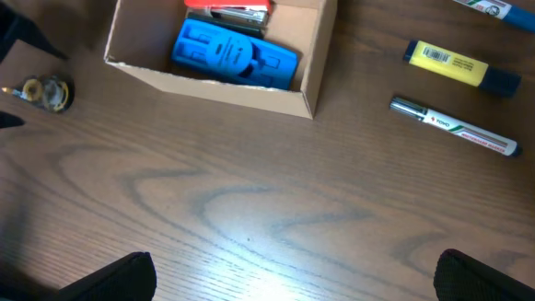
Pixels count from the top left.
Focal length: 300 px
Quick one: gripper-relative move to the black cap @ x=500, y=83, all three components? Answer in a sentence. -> The black cap @ x=500, y=83 is 8.3 in to the right, 0.8 in up and 9.4 in forward.
